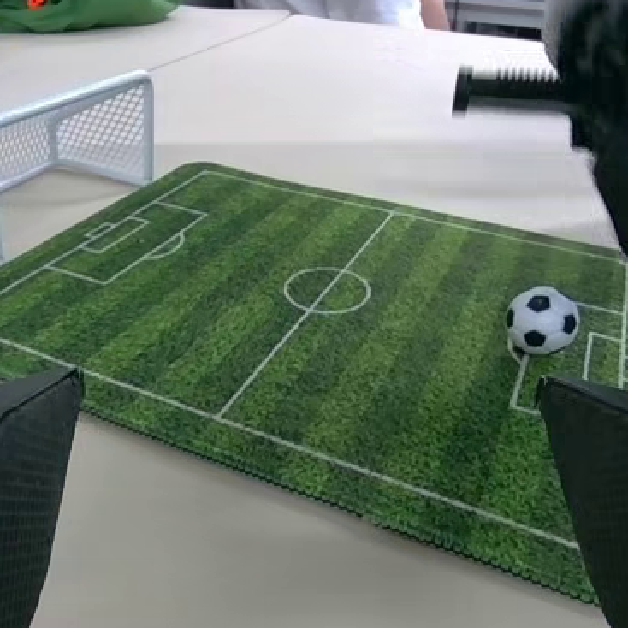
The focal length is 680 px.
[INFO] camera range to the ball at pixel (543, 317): 8.7 inches
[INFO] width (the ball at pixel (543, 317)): 0.9 inches
